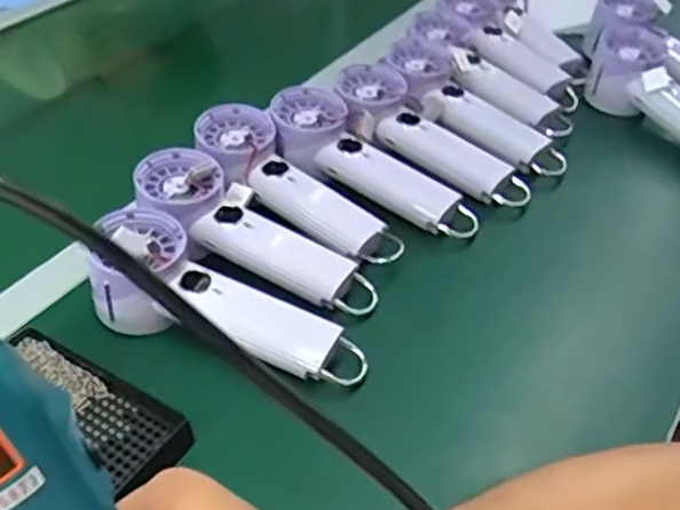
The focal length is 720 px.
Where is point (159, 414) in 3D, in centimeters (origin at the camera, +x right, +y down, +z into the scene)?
(-10.5, 9.3, 42.1)

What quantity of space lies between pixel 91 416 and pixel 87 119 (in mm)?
1000

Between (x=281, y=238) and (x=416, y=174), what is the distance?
5.27 inches

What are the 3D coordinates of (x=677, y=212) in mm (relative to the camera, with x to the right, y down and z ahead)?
(282, -36, 604)

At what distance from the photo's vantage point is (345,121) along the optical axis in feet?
1.97

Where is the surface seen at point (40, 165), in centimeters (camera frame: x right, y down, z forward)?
(-53.2, -16.0, 128.3)

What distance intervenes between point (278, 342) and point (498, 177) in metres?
0.24

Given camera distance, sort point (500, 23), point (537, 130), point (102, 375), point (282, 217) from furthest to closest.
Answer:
point (500, 23), point (537, 130), point (282, 217), point (102, 375)

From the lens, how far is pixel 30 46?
1419mm

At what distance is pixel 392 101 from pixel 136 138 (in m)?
0.84

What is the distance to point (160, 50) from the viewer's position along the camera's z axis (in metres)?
1.30

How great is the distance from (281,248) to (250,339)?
0.09m

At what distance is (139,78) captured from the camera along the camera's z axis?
1311 mm

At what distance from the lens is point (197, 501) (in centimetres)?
22.8

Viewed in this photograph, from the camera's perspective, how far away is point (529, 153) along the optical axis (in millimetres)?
617

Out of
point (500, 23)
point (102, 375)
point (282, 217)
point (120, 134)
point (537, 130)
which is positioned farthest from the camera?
point (120, 134)

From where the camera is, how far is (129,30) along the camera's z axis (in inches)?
56.63

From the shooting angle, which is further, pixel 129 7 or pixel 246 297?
pixel 129 7

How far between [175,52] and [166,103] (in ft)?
0.32

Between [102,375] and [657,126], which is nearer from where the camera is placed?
[102,375]

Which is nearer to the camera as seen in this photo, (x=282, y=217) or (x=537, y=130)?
(x=282, y=217)

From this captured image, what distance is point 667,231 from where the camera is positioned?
60.7cm

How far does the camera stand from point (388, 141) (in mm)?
618
